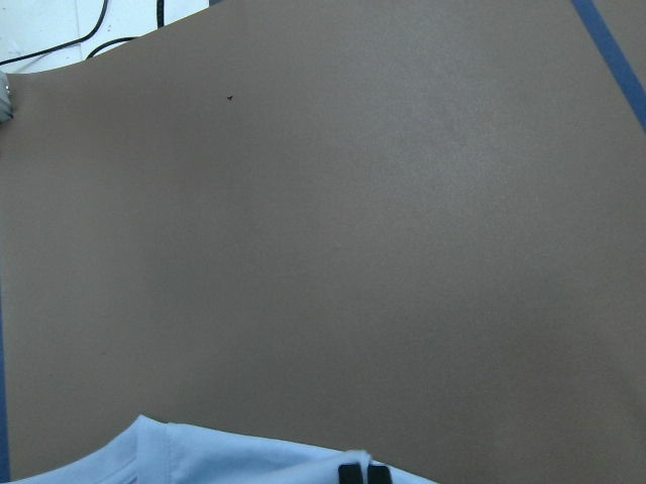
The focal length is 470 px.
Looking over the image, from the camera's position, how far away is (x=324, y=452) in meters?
0.230

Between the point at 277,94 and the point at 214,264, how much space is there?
0.377ft

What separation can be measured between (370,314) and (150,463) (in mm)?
141

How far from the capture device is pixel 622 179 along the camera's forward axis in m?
0.235

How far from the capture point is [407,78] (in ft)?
0.915

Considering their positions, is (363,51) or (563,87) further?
(363,51)

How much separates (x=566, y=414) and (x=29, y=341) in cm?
30.2

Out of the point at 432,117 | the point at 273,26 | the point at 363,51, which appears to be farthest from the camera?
the point at 273,26

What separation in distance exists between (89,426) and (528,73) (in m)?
0.318

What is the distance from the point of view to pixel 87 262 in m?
0.293

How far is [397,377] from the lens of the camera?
0.234 m

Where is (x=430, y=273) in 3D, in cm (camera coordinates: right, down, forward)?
(5.6, 1.7, 24.4)

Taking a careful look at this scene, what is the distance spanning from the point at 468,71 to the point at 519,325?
5.79 inches

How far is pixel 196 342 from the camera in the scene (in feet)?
0.863

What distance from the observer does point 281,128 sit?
11.38 inches

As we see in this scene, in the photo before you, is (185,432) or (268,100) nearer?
(185,432)

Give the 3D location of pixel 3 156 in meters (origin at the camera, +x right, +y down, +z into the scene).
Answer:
(-0.230, -0.060, 0.333)

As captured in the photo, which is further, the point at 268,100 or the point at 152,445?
the point at 268,100

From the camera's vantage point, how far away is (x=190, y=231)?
0.929 feet

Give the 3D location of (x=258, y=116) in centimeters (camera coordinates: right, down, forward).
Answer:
(-4.1, -7.9, 29.5)

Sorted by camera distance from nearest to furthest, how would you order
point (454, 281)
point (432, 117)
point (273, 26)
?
point (454, 281) < point (432, 117) < point (273, 26)

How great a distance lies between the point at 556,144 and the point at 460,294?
96 millimetres

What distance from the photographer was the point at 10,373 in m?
0.284
